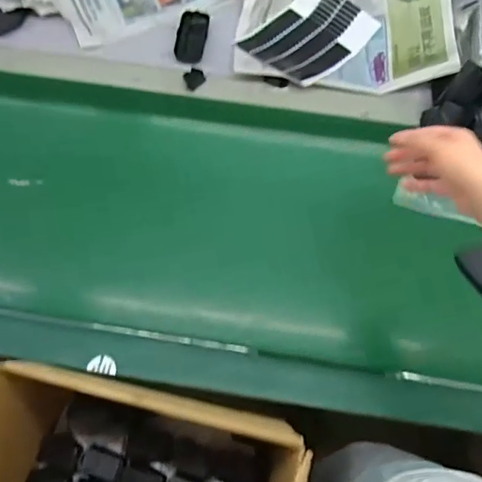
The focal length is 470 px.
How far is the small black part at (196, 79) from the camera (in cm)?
80.2
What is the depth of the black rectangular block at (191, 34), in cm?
80.8
